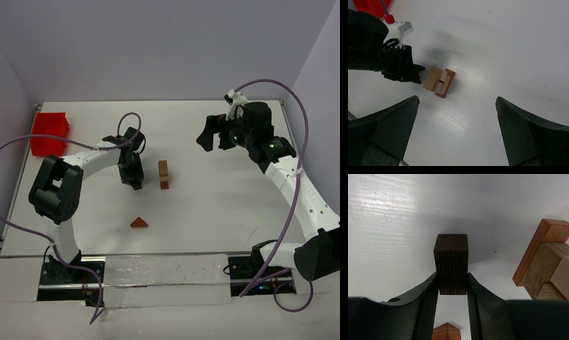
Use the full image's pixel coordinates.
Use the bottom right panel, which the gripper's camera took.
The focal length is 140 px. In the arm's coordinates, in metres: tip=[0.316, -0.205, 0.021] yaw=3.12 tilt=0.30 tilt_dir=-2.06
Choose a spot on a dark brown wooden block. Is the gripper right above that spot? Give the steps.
Dark brown wooden block: at (450, 257)
Going straight down, the gripper lands at: (452, 273)
Error right in the picture ≈ -0.003 m
Error up in the picture ≈ 0.033 m
Picture right, in the arm's axes = (cos(yaw), sin(yaw)) = (cos(3.12), sin(3.12)) = (-1.000, 0.022)
Picture up, in the arm's axes = (-sin(yaw), cos(yaw)) = (-0.022, -1.000)
Move = error right × picture right + error up × picture up = -0.003 × (-1.000, 0.022) + 0.033 × (-0.022, -1.000) = (0.002, -0.033) m
New position = tip + move = (0.316, -0.205) + (0.002, -0.033) = (0.318, -0.238) m
Length of the move = √(0.002² + (-0.033)²) = 0.033 m
Lined up (within 0.02 m)? 0.033 ≥ 0.02, so no
